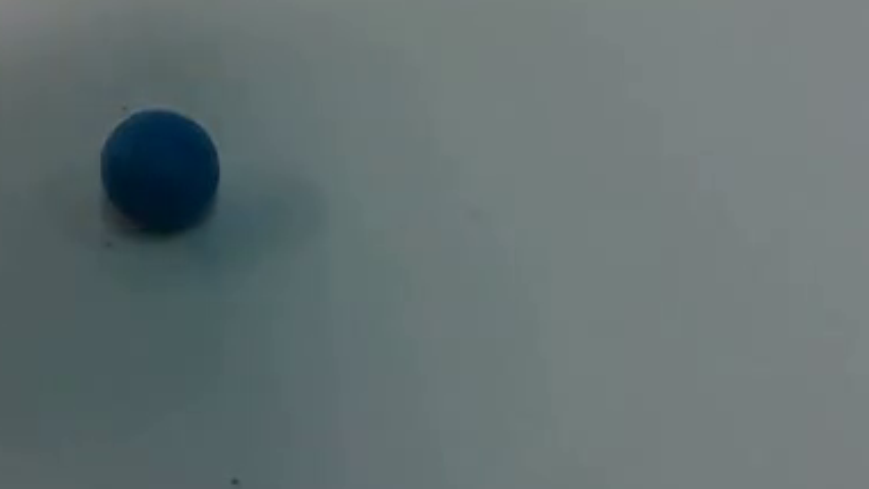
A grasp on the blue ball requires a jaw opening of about 0.042 m.
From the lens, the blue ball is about 0.499 m away.
